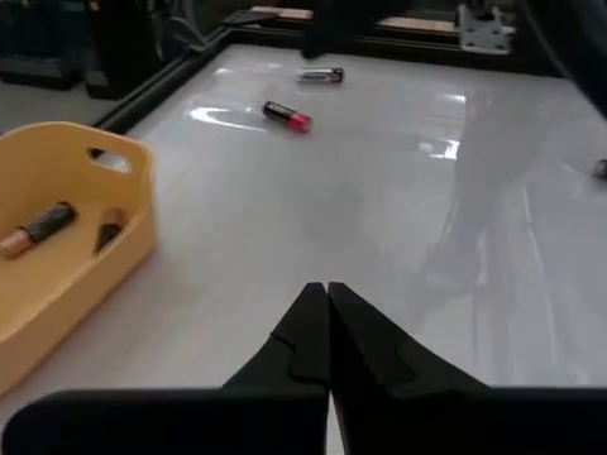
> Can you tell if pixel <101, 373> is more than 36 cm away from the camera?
nope
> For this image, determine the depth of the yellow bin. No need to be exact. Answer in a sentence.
The z-distance from the camera to the yellow bin is 23 cm.
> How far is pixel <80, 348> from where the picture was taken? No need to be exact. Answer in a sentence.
In this image, the depth of pixel <80, 348> is roughly 20 cm.
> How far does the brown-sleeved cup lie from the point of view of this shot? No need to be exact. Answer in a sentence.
I can't answer that: there isn't a brown-sleeved cup in the photo.
